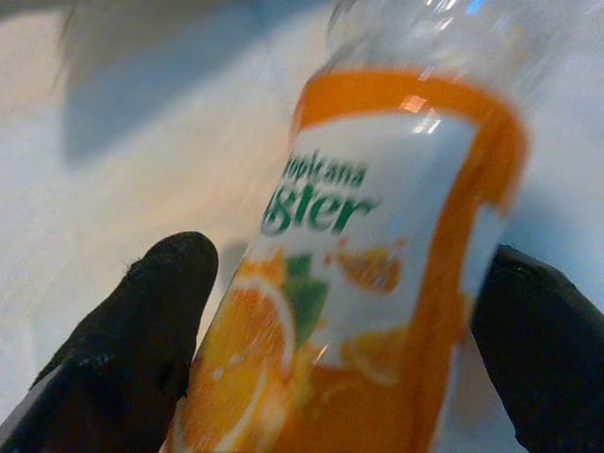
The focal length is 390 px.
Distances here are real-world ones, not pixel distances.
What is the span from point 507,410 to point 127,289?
0.250ft

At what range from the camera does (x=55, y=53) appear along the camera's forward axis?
0.173 meters

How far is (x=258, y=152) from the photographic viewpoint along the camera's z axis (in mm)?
131

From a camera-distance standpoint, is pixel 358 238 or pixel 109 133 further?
pixel 109 133

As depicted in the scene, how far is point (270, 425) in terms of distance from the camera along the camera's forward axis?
2.60 inches

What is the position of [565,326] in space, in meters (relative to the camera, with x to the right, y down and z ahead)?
(0.044, 0.016, 0.064)

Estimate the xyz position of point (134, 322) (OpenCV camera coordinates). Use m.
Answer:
(-0.028, 0.015, 0.065)

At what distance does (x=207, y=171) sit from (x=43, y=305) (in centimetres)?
9.0

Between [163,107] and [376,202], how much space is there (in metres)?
0.109

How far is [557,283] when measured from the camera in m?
0.070

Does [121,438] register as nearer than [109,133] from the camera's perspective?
Yes

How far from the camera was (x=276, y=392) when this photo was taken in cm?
6.8

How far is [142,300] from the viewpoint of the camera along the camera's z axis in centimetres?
6.9

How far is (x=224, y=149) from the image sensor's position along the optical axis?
0.446 feet

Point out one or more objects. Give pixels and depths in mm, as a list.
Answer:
- label [377, 236]: 70 mm

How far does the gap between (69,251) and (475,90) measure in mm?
156

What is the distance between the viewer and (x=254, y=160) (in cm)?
13.1
